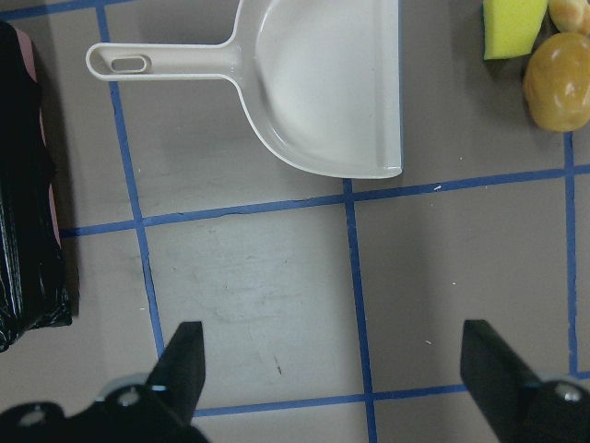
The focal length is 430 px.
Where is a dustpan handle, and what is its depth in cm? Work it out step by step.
Pixel: (113, 62)
Edges: (87, 62), (240, 60)
Size in the image = sqrt((240 - 87)**2 + (62 - 60)**2) = 153 px
Real size ~ 13.2 cm
Distance from the camera = focal length * real size / size in the image = 430 * 13.2 / 153 = 37.1 cm
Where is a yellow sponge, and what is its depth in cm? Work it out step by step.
Pixel: (513, 22)
Edges: (485, 29), (538, 29)
Size in the image = 538 - 485 = 53 px
Real size ~ 5.1 cm
Distance from the camera = focal length * real size / size in the image = 430 * 5.1 / 53 = 41.4 cm
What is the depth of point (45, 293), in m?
0.45
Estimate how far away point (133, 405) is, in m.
0.09
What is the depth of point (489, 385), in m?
0.12
